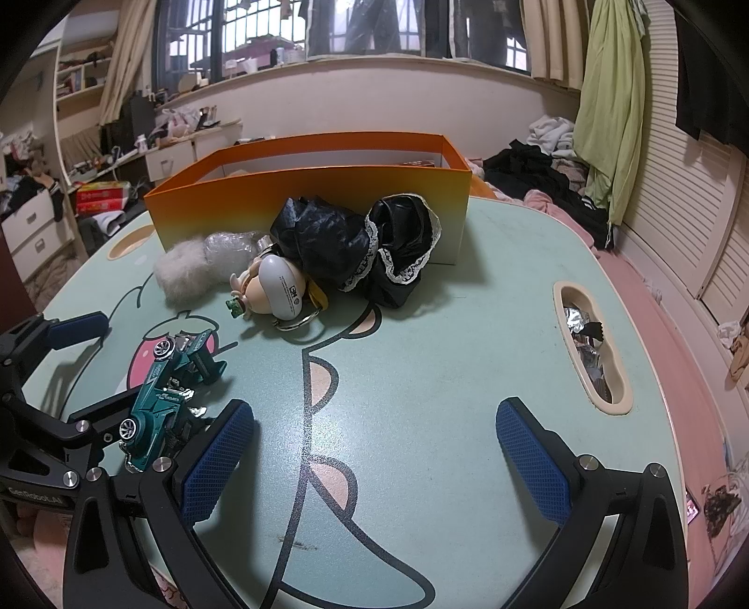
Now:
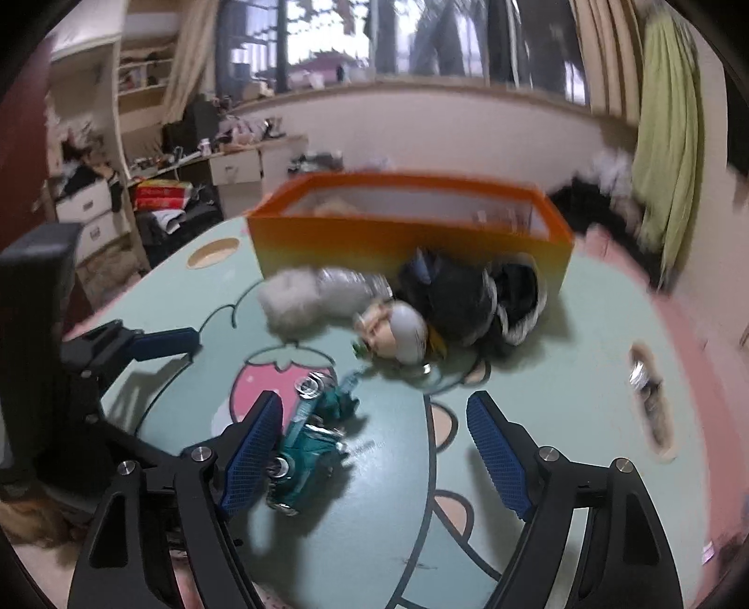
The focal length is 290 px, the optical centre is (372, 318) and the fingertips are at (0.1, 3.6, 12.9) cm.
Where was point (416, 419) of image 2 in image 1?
[292, 377]
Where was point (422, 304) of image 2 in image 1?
[292, 253]
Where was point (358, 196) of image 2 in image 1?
[261, 166]
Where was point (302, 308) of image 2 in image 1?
[188, 276]
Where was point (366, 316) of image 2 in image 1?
[242, 274]
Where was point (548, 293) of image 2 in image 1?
[443, 230]
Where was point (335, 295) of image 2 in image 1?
[221, 259]
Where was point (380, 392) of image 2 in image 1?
[257, 351]
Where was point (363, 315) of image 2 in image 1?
[241, 273]
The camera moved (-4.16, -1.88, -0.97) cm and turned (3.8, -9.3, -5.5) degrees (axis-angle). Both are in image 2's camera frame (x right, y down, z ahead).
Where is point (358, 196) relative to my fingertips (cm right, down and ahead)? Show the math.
Same point in image 1: (261, 166)
Lens distortion: too large to triangulate
Depth ≈ 28.0 cm
Right of the camera ≈ -1.4 cm
Down from the camera ≈ -12.6 cm
Offset = (right, down, depth) - fingertips = (-1.4, -12.6, 28.0) - (0.1, 3.6, 12.9) = (-1.5, -16.2, 15.1) cm
Between the fingers? no
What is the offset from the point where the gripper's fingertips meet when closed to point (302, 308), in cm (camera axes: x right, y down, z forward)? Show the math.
Same point in image 1: (188, 276)
Lens distortion: too large to triangulate
Depth ≈ 17.9 cm
Right of the camera = (x - centre x) × depth / focal length = (302 - 372) × 17.9 / 290 = -4.3 cm
Down from the camera = (y - centre y) × depth / focal length = (308 - 318) × 17.9 / 290 = -0.6 cm
Offset = (right, down, depth) - fingertips = (-4.3, -0.6, 17.9) - (0.1, 3.6, 12.9) = (-4.4, -4.2, 5.0) cm
Between the fingers? no
